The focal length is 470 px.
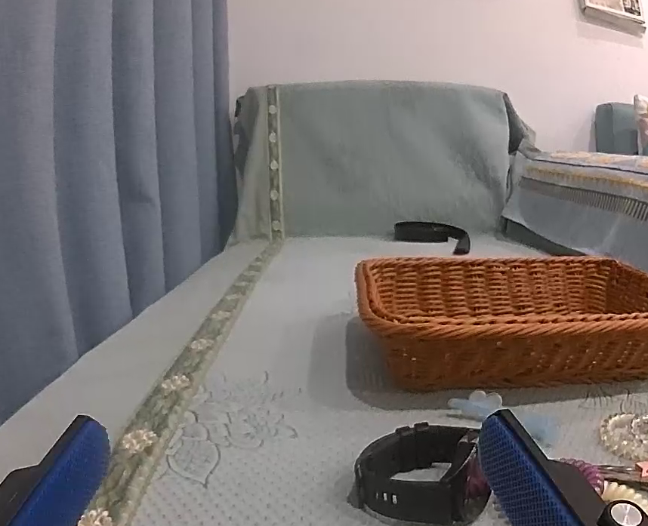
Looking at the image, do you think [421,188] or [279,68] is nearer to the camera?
[421,188]

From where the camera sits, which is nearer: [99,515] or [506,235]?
[99,515]

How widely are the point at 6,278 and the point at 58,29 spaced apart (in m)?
0.370

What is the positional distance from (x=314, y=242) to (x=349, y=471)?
0.880 meters

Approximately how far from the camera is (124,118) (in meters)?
0.721

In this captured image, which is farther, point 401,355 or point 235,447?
point 401,355

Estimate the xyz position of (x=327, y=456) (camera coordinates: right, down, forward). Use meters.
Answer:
(0.003, 0.111, 0.253)

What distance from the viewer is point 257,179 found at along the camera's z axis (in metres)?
1.256

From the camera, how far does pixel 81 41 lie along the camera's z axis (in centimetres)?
55.3

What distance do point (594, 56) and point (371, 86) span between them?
86.7 centimetres

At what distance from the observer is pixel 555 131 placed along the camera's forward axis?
1.403 metres

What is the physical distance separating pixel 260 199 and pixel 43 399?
955 millimetres

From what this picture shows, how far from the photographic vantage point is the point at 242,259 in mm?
948

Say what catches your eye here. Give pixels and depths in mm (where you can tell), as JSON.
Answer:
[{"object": "brown wicker basket", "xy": [523, 319], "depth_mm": 280}, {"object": "black watch", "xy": [417, 481]}]

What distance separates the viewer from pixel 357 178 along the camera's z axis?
1.251 metres

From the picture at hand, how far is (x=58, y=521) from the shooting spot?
0.234ft

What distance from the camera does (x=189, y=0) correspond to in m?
0.864

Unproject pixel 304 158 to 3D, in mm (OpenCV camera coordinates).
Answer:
(-51, -287, 1259)
